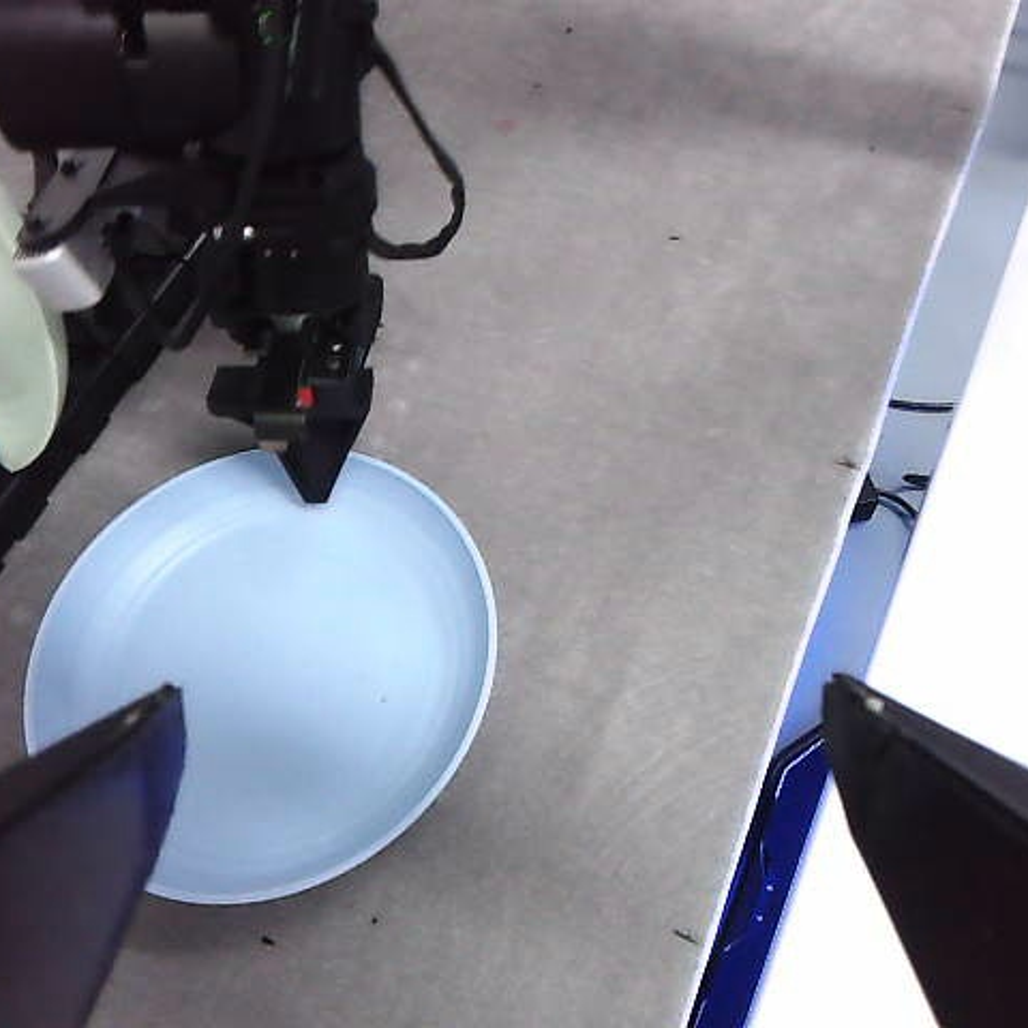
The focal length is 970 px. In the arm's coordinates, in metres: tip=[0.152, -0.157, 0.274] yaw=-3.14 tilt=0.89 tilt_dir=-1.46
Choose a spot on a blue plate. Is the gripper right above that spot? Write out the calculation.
Blue plate: pixel (266, 677)
Spot straight below the gripper: (606, 946)
Gap right in the image: about -0.142 m
Gap up in the image: about 0.108 m
Image right, in the arm's axes = (cos(yaw), sin(yaw)) = (cos(-3.14), sin(-3.14)) = (-1.000, -0.002)
Image up, in the arm's axes = (-sin(yaw), cos(yaw)) = (0.002, -1.000)
Move = gap right * image right + gap up * image up = -0.142 * (-1.000, -0.002) + 0.108 * (0.002, -1.000) = (0.142, -0.108) m
Target = tip + move = (0.152, -0.157) + (0.142, -0.108) = (0.294, -0.265) m
Distance to move = sqrt(0.142^2 + (-0.108)^2) = 0.178 m
Lined up (within 0.02 m)? 0.178 >= 0.02, so no
